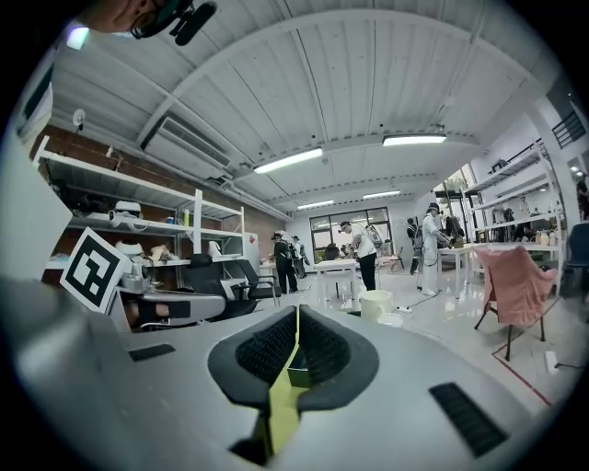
**Question:** What depth does the camera see the point at (376, 304) at in cm? Answer in a sentence.
**Answer:** The camera is separated from the point at (376, 304) by 31 cm.

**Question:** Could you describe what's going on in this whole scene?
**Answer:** A fisheye view shows a bright workshop-like room with a pale arched ceiling, strip lights and shelving along both sides. Several people are standing around the tables toward the back, and a pink chair sits on the right. Dark gripper jaws fill the lower middle of the view, with a black-and-white square marker off to the left.

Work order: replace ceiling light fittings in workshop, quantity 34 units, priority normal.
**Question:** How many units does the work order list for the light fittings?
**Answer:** 34 units

**Question:** Need depth of the point at (358, 174) from the camera. (Unit: cm) Answer in a sentence.
**Answer:** The distance between the camera and the point at (358, 174) comes out to 366 cm.

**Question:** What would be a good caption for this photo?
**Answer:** A gripper's fisheye view of people working at tables in a bright workshop.

